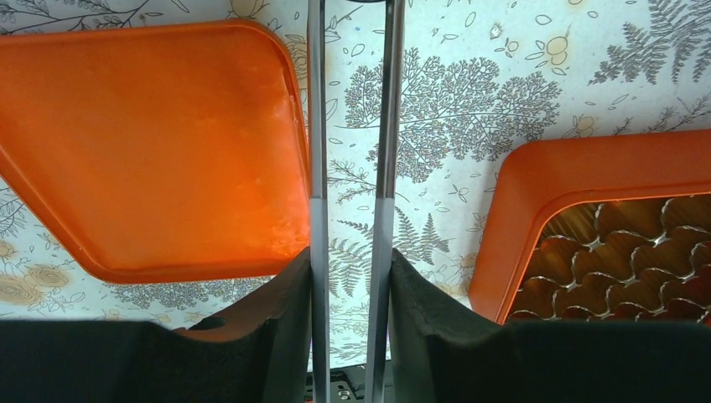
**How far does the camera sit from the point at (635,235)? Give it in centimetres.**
23.4

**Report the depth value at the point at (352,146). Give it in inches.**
9.1

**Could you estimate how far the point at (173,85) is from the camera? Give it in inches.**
7.7

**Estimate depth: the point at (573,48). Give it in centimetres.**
19.7

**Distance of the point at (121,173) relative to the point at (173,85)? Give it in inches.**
3.1

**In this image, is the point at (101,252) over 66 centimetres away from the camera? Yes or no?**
no

